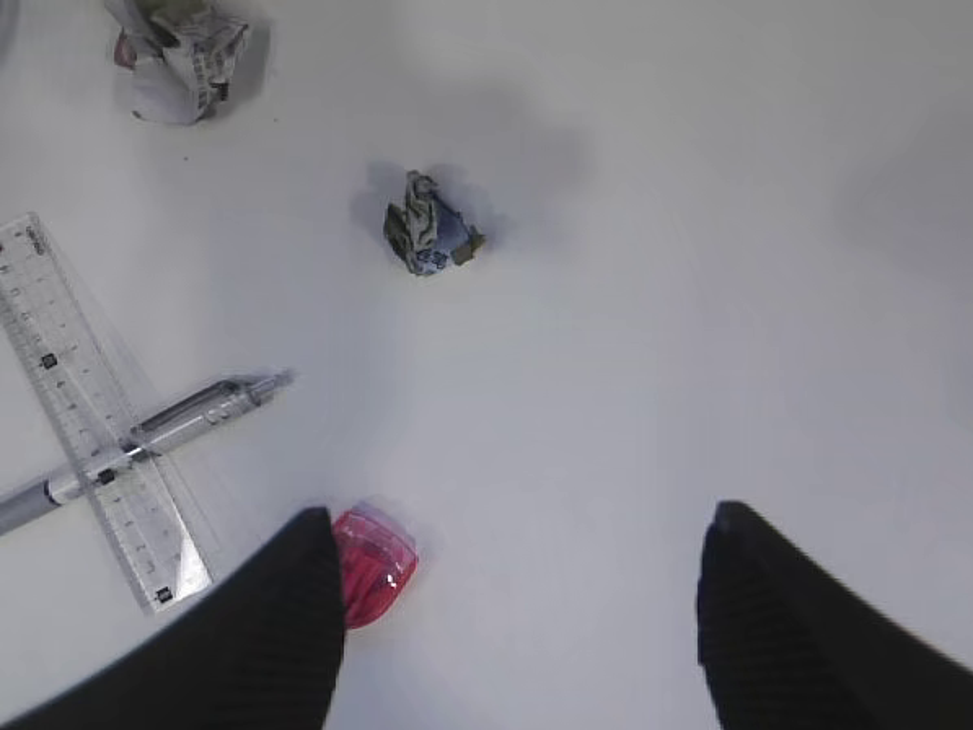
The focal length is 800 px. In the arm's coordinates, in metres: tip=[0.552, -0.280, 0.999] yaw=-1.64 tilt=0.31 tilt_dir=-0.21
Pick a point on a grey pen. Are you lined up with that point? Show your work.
Grey pen: at (233, 398)
Spot straight below the gripper: (484, 359)
Offset right in the picture ≈ -0.098 m
Offset up in the picture ≈ -0.013 m
Picture right, in the arm's axes = (cos(yaw), sin(yaw)) = (cos(-1.64), sin(-1.64)) = (-0.069, -0.998)
Picture up, in the arm's axes = (-sin(yaw), cos(yaw)) = (0.998, -0.069)
Move = offset right × picture right + offset up × picture up = -0.098 × (-0.069, -0.998) + (-0.013) × (0.998, -0.069) = (-0.006, 0.099) m
Target = tip + move = (0.552, -0.280) + (-0.006, 0.099) = (0.546, -0.181) m
Distance to move = √((-0.006)² + 0.099²) = 0.099 m
Lined up (within 0.02 m)? 0.099 ≥ 0.02, so no
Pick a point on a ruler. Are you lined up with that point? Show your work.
Ruler: at (62, 359)
Spot straight below the gripper: (484, 359)
Offset right in the picture ≈ -0.164 m
Offset up in the picture ≈ 0.002 m
Picture right, in the arm's axes = (cos(yaw), sin(yaw)) = (cos(-1.64), sin(-1.64)) = (-0.069, -0.998)
Picture up, in the arm's axes = (-sin(yaw), cos(yaw)) = (0.998, -0.069)
Move = offset right × picture right + offset up × picture up = -0.164 × (-0.069, -0.998) + 0.002 × (0.998, -0.069) = (0.013, 0.164) m
Target = tip + move = (0.552, -0.280) + (0.013, 0.164) = (0.565, -0.116) m
Distance to move = √(0.013² + 0.164²) = 0.165 m
Lined up (within 0.02 m)? 0.165 ≥ 0.02, so no
